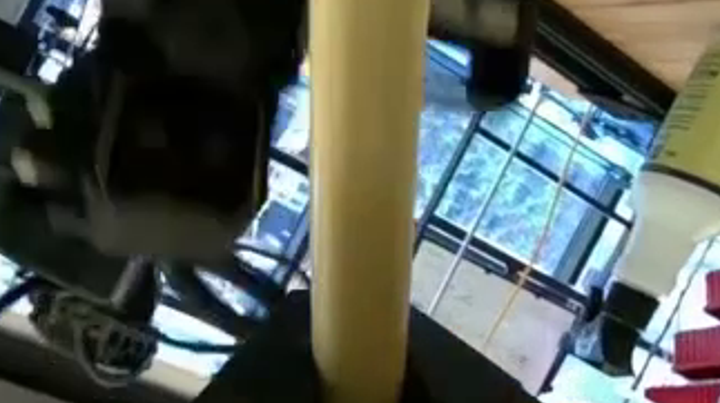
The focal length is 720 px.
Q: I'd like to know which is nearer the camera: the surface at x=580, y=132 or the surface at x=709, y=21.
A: The surface at x=709, y=21.
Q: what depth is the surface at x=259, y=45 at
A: 19.2 cm.
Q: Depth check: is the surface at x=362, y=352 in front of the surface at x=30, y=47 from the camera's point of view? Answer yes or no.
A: Yes.
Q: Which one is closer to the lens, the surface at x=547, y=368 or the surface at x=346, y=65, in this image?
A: The surface at x=346, y=65.
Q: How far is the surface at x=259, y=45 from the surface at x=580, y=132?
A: 384.6 cm.
